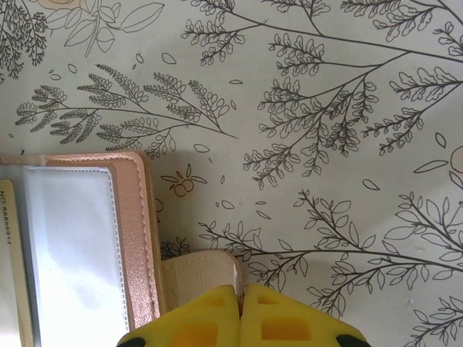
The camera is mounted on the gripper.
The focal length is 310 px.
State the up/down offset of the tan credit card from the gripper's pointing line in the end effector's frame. Down by 44 mm
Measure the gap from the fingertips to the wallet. 68 mm
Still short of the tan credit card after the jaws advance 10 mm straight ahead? Yes
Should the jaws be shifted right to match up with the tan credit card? No
